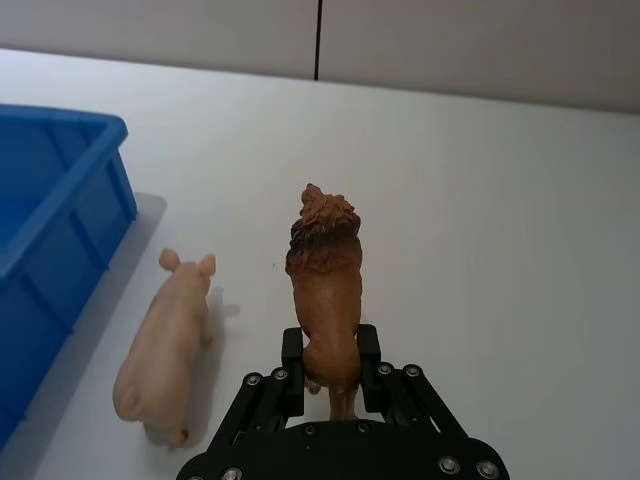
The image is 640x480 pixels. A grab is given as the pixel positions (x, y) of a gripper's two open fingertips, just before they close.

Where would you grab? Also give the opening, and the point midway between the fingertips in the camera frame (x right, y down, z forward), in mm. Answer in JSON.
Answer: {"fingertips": [[105, 354], [252, 346]], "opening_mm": 73, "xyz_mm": [-70, 56, 198]}

